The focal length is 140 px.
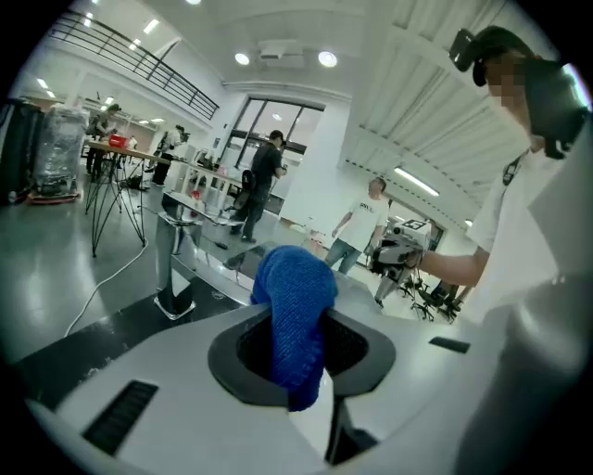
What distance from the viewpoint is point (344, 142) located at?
8.716 ft

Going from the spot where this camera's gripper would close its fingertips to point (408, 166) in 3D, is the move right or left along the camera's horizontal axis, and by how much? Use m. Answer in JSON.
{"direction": "right", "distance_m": 2.598}

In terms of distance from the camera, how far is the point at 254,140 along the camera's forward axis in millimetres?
4998

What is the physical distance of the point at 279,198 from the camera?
5.105m

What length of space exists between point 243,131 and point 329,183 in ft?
14.417

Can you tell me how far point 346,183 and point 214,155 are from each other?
18.057 feet

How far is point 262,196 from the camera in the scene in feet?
5.851

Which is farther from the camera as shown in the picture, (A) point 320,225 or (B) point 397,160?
(A) point 320,225

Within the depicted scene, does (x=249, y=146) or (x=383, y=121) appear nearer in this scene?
(x=383, y=121)

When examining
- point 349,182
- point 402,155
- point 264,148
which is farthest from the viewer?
point 349,182

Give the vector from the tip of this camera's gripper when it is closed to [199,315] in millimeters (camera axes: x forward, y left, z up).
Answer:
(72, 167, -80)

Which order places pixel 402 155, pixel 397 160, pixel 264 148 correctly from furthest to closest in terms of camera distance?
1. pixel 397 160
2. pixel 402 155
3. pixel 264 148

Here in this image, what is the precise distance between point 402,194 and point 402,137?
9.401 ft

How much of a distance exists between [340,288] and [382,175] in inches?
192.37

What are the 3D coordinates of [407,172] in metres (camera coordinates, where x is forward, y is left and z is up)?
(2.313, -2.276, 1.289)

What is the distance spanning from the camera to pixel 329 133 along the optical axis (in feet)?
13.627

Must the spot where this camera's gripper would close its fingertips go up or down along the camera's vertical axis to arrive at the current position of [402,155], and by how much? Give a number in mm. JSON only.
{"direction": "up", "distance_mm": 1615}

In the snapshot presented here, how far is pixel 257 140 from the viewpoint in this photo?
16.334 ft

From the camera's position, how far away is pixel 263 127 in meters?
4.876

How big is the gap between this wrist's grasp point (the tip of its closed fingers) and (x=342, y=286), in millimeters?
434

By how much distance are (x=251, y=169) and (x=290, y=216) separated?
3.189m

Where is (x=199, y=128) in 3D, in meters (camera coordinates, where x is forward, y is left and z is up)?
(4.457, 4.222, 4.594)

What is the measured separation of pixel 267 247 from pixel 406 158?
3192 mm

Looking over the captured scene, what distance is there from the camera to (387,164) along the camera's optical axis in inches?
122.19

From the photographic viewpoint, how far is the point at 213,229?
1.857 metres

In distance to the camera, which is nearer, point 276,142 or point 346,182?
point 276,142

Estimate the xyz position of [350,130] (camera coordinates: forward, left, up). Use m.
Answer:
(2.133, -0.985, 1.914)
